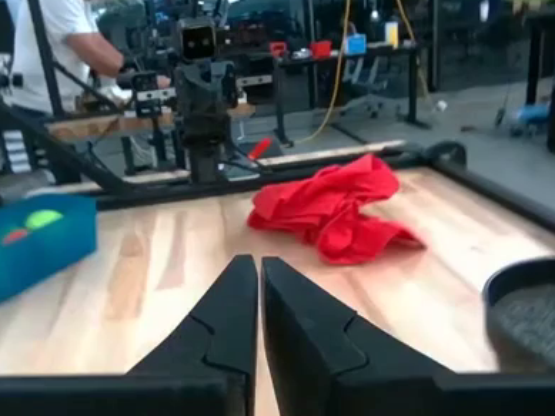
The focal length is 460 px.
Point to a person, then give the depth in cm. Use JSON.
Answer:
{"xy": [62, 27], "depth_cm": 170.8}

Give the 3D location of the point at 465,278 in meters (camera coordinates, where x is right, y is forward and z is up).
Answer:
(0.180, 0.474, -0.068)

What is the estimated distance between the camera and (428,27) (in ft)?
14.78

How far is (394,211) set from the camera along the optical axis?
63.8 cm

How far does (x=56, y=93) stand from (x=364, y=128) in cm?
309.3

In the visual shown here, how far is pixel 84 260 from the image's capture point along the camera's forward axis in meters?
0.57

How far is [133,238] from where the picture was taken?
619 millimetres

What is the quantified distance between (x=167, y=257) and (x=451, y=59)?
185.22 inches

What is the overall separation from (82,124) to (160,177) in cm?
99.3

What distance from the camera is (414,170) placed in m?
0.79

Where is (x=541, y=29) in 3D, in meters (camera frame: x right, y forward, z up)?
(2.049, 3.822, 1.402)

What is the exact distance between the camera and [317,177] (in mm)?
555

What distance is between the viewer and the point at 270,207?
0.55m

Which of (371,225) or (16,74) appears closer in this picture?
(371,225)

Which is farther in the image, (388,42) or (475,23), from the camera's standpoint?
(475,23)

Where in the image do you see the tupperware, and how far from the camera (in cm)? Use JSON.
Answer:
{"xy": [7, 247], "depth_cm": 47.6}

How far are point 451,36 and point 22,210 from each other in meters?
4.70

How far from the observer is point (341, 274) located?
1.626 feet

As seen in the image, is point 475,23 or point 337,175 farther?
point 475,23
